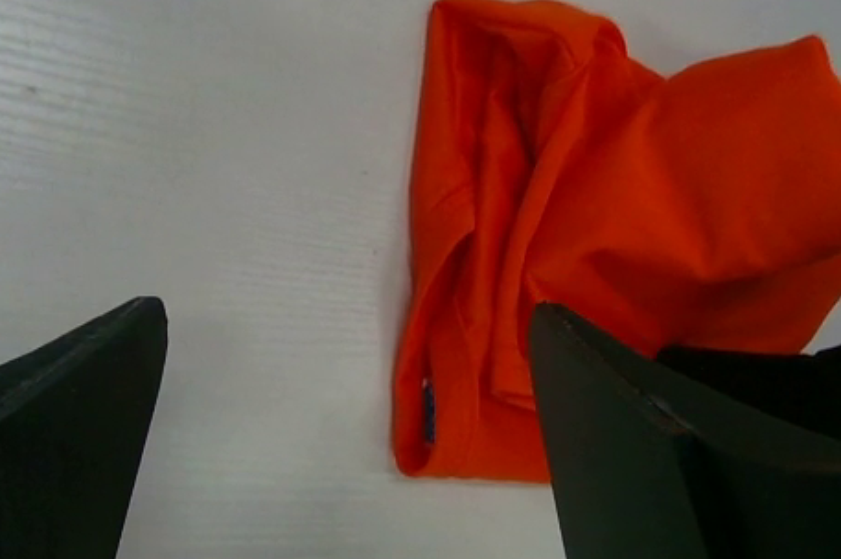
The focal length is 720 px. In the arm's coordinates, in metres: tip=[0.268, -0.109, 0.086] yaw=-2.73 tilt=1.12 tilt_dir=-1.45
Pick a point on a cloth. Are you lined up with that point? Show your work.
Cloth: pixel (702, 205)
Going straight down, the gripper lands at: (227, 324)
Error right in the picture ≈ 0.134 m
Error up in the picture ≈ 0.039 m
Picture right, in the arm's axes = (cos(yaw), sin(yaw)) = (cos(-2.73), sin(-2.73)) = (-0.916, -0.400)
Picture up, in the arm's axes = (-sin(yaw), cos(yaw)) = (0.400, -0.916)
Move = error right * picture right + error up * picture up = 0.134 * (-0.916, -0.400) + 0.039 * (0.400, -0.916) = (-0.107, -0.089) m
Target = tip + move = (0.268, -0.109) + (-0.107, -0.089) = (0.161, -0.198) m
Length of the move = sqrt((-0.107)^2 + (-0.089)^2) = 0.139 m
Lined up (within 0.02 m)? 0.139 >= 0.02, so no
